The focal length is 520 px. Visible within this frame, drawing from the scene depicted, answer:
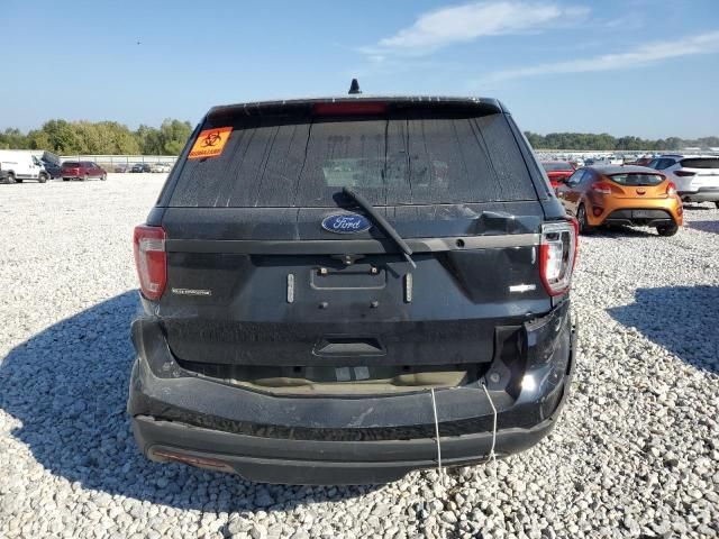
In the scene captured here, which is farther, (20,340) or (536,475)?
(20,340)

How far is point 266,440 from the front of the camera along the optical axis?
6.55 ft

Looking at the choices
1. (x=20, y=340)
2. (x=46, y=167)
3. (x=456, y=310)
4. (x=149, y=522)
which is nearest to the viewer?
(x=456, y=310)

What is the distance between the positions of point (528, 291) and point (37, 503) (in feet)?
8.53

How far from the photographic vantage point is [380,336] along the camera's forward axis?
2.04 meters

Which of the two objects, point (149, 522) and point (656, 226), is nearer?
point (149, 522)

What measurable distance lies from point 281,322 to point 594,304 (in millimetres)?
4813

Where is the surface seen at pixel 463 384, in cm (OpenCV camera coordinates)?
(42, 47, 210)

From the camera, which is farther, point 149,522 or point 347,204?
point 149,522

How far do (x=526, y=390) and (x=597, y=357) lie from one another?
2.62 m

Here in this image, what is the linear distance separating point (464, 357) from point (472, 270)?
36 cm

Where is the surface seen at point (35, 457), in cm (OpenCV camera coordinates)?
(-189, 110, 300)

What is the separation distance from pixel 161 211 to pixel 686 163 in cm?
1770

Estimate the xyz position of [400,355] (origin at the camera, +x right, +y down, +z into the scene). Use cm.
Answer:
(16, 34, 206)

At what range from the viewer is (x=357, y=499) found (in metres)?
2.62

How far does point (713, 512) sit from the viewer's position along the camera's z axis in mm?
2479

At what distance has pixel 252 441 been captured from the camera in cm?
200

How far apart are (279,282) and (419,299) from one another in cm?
56

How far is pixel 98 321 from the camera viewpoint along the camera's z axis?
5336 mm

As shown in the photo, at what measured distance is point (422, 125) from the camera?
7.44ft

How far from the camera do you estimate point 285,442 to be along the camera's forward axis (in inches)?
78.2

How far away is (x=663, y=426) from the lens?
128 inches

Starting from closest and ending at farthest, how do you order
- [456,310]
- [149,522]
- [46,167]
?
[456,310] → [149,522] → [46,167]
